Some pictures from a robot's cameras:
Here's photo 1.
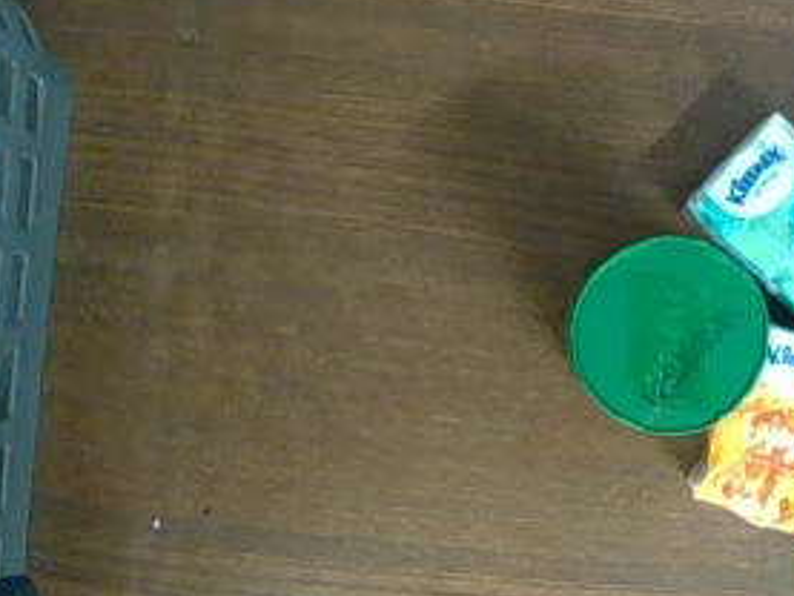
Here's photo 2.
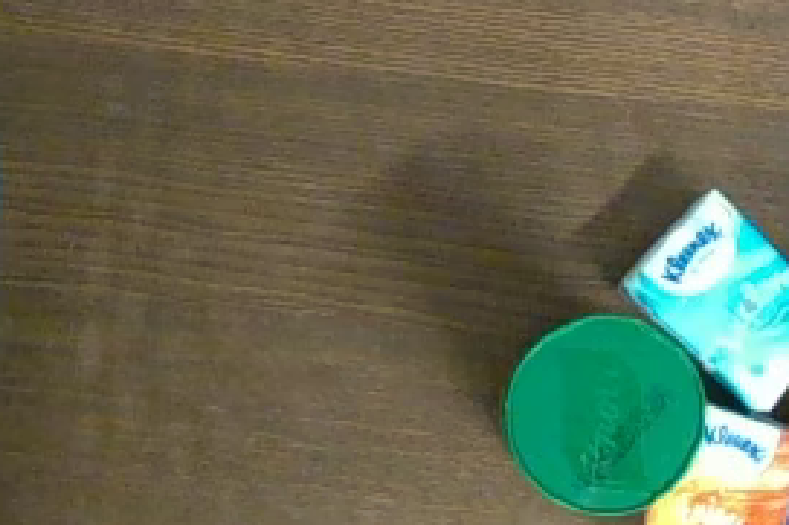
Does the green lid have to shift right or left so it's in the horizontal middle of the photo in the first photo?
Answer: Left
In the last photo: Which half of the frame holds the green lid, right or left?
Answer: Right
